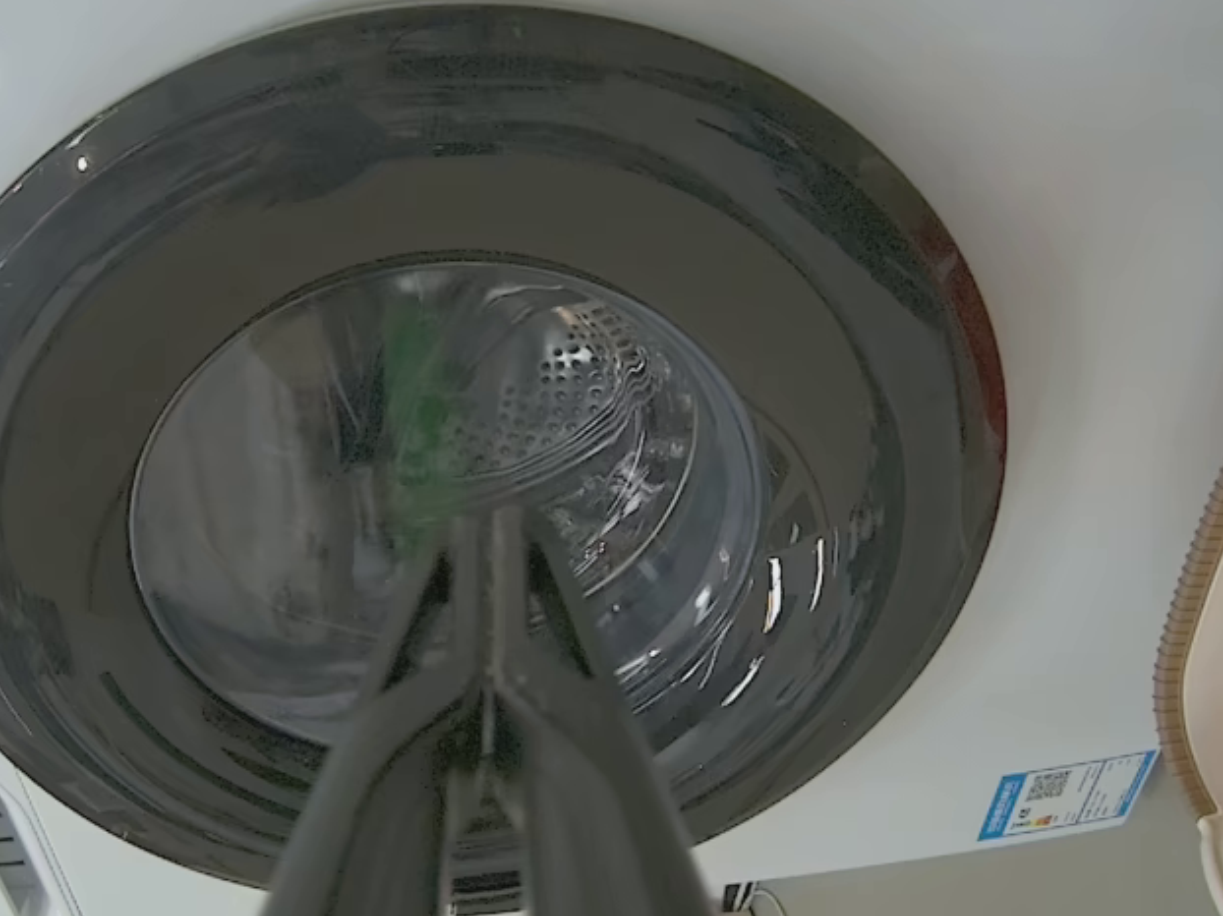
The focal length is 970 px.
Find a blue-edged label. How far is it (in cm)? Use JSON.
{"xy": [1070, 795], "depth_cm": 69.4}
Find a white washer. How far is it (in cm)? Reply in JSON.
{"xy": [903, 93], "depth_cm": 41.8}
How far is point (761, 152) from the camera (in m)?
0.37
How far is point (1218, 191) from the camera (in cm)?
46.5
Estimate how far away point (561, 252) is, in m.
0.40
